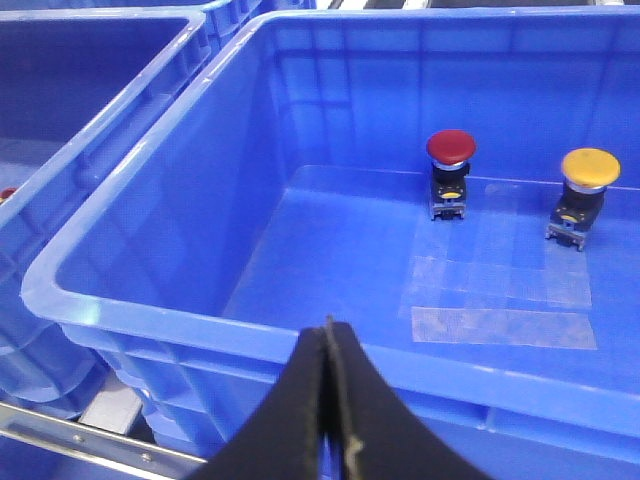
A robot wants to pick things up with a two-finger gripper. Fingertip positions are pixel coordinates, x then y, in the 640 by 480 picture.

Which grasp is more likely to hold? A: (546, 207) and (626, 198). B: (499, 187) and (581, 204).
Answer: A

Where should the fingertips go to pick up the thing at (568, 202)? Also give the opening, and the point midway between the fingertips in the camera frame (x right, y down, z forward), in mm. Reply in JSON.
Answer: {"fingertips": [[540, 184], [626, 204]], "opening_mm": 60, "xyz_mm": [203, -26, 381]}

